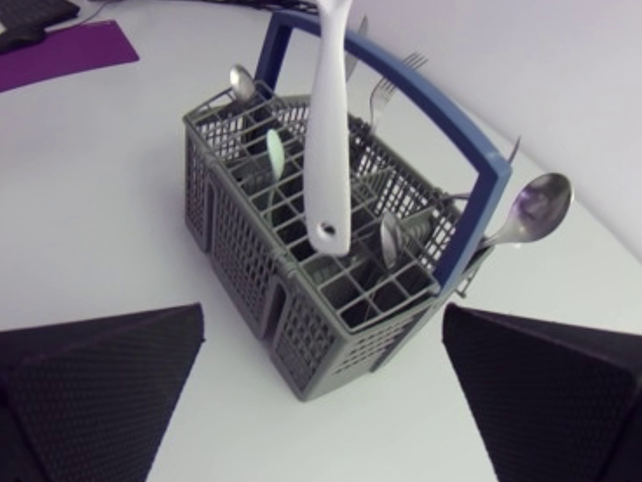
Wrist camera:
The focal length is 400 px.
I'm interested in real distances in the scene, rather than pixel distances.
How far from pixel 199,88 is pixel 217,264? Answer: From pixel 217,264 to pixel 199,88 it is 13.8 in.
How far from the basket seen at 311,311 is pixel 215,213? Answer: From pixel 215,213 to the basket seen at 311,311 it is 4.7 in.
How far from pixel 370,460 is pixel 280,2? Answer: From pixel 280,2 to pixel 370,460 it is 42.0 in.
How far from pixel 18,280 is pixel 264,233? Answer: From pixel 264,233 to pixel 18,280 it is 9.7 in.
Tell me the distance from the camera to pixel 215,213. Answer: Along the camera's viewing axis, pixel 215,213 is 11.5 in out.
